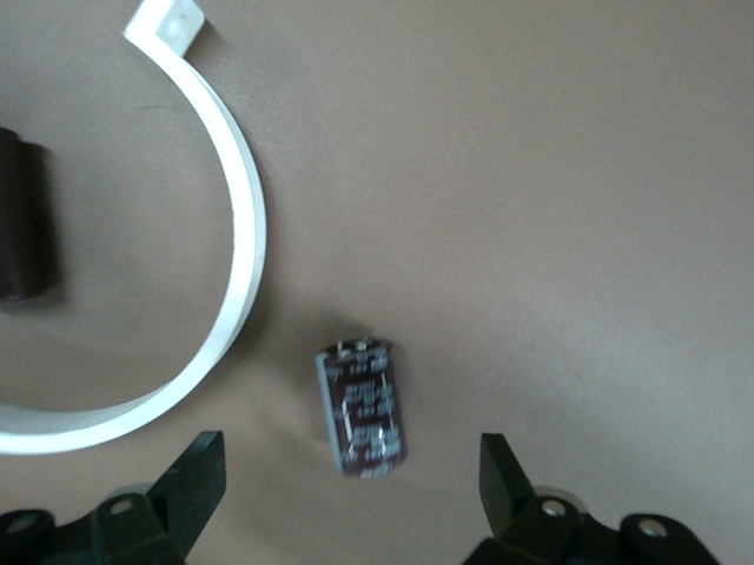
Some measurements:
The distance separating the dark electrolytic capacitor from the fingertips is 1.9cm.
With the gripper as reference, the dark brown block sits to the left.
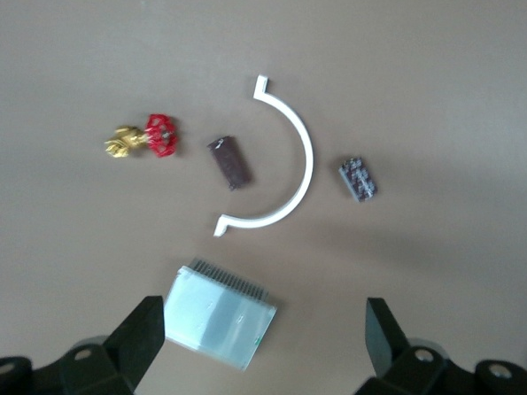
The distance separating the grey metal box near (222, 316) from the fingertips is 29.3cm.
